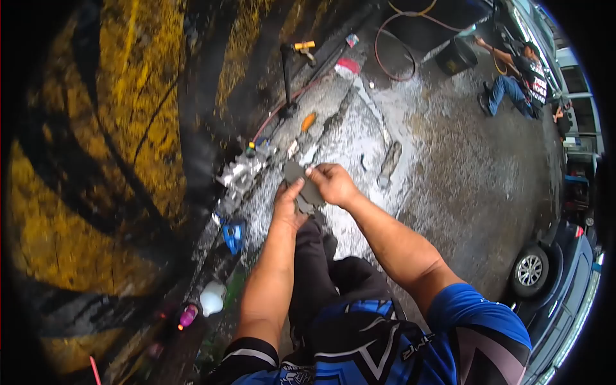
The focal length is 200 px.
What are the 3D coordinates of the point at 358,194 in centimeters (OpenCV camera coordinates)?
(9.7, -1.4, 37.8)

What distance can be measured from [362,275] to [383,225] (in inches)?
15.17

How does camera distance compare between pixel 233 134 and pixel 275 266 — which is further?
pixel 233 134

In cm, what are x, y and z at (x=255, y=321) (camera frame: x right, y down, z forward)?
(-10.0, 22.6, 31.3)

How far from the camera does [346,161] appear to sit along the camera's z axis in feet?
3.819

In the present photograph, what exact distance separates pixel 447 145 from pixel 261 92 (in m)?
1.399

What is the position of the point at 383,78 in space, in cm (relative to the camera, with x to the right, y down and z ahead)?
(53.6, -88.2, 114.4)

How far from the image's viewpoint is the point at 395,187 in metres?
1.218

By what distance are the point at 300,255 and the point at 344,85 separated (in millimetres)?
1082

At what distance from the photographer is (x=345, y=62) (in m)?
1.099

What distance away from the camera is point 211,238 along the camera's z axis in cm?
108.3

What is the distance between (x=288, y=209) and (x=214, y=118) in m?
0.378

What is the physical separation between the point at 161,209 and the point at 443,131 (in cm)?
178.8

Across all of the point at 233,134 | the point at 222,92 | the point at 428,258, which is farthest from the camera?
the point at 233,134

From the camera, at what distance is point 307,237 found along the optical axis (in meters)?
0.855

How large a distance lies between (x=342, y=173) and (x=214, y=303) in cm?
103.6

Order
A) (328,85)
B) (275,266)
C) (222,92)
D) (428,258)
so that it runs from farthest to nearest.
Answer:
(328,85) > (222,92) > (275,266) > (428,258)

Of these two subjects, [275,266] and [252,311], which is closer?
[252,311]

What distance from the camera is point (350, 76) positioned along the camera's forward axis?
3.674 ft

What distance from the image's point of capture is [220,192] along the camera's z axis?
1.042 m

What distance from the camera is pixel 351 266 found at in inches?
29.21

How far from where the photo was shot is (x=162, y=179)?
405 millimetres
